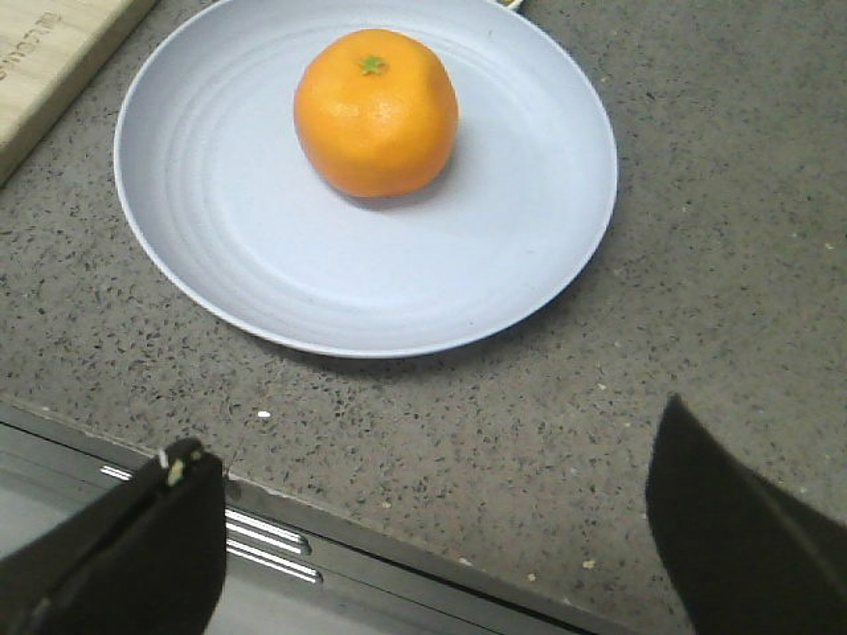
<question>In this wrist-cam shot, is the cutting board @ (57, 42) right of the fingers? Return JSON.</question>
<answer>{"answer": false}</answer>
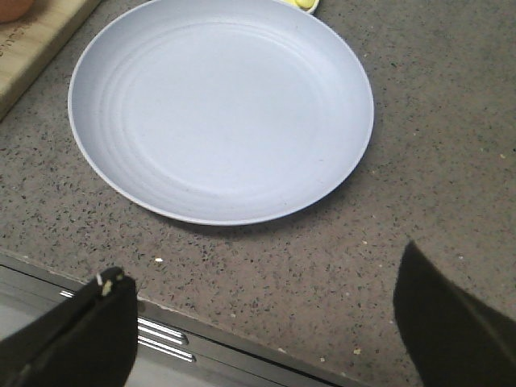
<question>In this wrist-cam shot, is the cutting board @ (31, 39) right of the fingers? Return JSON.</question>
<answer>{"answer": false}</answer>
